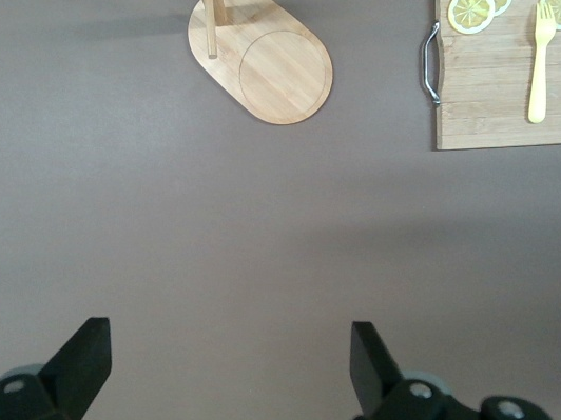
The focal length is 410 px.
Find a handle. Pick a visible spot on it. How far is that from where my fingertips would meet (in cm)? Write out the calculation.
Where the fingertips would meet: at (231, 344), depth: about 16.4 cm
Handle: at (539, 85), depth: about 55.4 cm
Ahead = object depth - fingertip depth = 55.4 - 16.4 = 39.0 cm
Right of the fingertips: about 39.6 cm
Down from the fingertips: about -20.5 cm
Total distance = sqrt(ahead^2 + right^2 + down^2) = sqrt(39.0^2 + 39.6^2 + (-20.5)^2) = 59.2 cm
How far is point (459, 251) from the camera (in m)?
0.601
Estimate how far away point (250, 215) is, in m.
0.593
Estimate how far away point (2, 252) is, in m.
0.596
